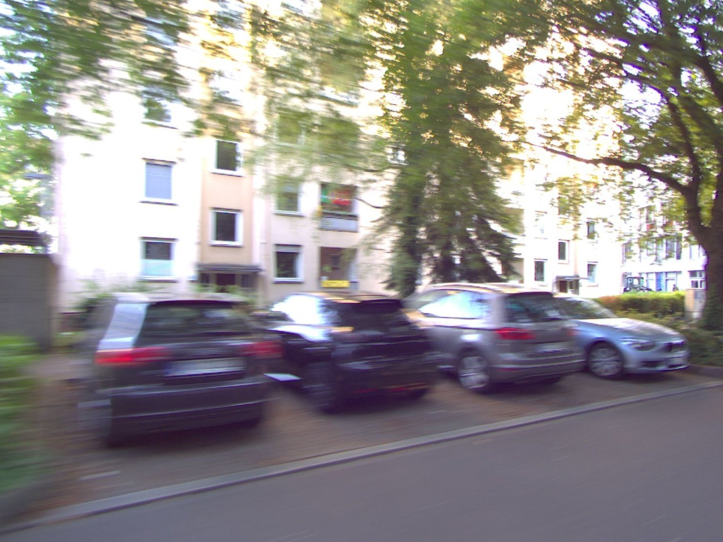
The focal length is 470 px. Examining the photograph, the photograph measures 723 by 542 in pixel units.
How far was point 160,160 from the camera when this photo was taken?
17851 millimetres

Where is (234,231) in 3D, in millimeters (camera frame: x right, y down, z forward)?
(-5211, -1556, 19452)

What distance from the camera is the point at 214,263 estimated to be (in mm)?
18367

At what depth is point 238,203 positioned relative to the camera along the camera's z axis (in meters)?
19.5

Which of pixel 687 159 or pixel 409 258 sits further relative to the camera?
pixel 409 258

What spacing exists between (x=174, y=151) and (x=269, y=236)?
12.2 metres

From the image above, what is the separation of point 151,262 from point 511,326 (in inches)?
586

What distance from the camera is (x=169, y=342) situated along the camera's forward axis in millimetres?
4128

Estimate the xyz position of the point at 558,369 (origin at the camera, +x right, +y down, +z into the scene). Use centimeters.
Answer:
(288, 139, 698)

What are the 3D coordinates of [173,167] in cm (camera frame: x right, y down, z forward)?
(-714, -379, 1801)

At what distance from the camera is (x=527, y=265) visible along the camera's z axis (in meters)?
28.3

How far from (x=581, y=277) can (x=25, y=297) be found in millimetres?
30442

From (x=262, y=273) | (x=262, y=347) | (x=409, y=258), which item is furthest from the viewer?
(x=262, y=273)

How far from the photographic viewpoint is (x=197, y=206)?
61.0ft

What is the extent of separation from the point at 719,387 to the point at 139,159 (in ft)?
58.7

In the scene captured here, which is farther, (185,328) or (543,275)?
(543,275)

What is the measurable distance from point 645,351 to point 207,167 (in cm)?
1622

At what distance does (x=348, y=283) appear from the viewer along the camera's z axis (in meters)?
21.9

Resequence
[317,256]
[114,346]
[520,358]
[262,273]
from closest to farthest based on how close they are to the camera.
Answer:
[114,346], [520,358], [262,273], [317,256]

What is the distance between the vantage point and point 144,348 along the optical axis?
4.16m

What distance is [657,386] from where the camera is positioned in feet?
24.2

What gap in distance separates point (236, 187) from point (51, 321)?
1098 cm

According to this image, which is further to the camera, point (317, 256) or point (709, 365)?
point (317, 256)
